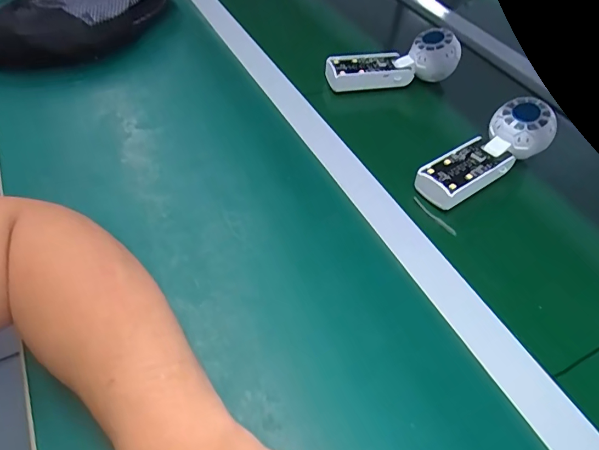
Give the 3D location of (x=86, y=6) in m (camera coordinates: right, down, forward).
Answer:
(-0.248, -0.254, 0.496)

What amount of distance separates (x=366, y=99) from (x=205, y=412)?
446 mm

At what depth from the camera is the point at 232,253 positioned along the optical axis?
1.195 ft

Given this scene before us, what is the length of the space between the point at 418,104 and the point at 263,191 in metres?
0.304

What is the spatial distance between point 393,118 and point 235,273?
14.52 inches

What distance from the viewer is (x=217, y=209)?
0.398 metres

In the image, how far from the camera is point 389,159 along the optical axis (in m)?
0.683

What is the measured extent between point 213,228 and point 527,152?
1.096ft

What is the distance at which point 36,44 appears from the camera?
503mm

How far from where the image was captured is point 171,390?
0.717ft

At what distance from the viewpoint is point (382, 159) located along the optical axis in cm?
68.1

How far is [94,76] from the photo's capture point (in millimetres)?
521

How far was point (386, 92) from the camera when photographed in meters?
0.556

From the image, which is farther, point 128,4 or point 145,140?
point 128,4

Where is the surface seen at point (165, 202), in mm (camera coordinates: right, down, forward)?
(-127, -21, 403)

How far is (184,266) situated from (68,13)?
370mm

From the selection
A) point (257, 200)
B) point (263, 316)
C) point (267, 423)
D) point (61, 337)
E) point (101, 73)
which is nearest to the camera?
point (61, 337)

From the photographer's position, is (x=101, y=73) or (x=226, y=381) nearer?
(x=226, y=381)

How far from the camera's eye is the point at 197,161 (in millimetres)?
441

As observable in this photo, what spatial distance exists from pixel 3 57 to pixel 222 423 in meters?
0.567

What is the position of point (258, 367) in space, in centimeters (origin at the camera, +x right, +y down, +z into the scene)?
(-3.0, 10.3, 30.8)

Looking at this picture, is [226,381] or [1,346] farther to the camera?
[1,346]

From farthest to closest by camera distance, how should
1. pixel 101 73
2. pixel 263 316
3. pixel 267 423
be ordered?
pixel 101 73, pixel 263 316, pixel 267 423
